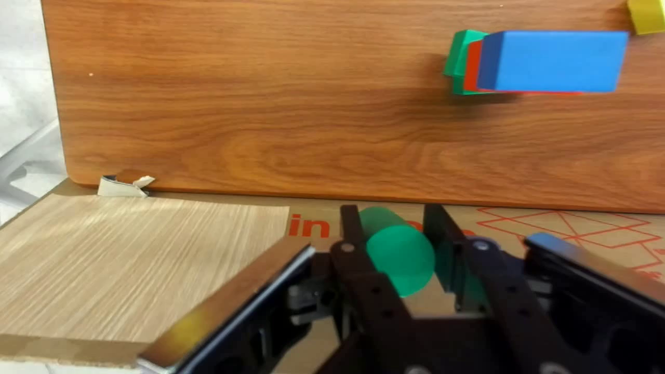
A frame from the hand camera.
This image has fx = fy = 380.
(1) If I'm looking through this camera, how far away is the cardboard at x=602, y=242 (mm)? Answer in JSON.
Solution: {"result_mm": 294}
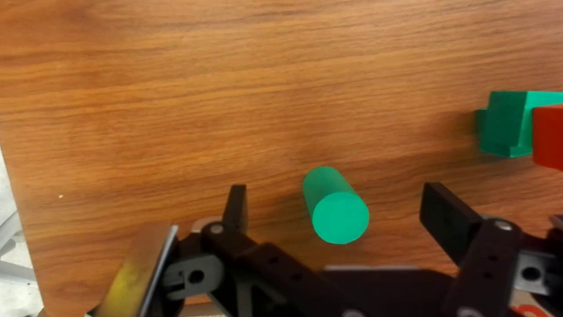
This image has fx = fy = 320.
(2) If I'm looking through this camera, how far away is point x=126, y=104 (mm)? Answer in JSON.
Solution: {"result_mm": 217}
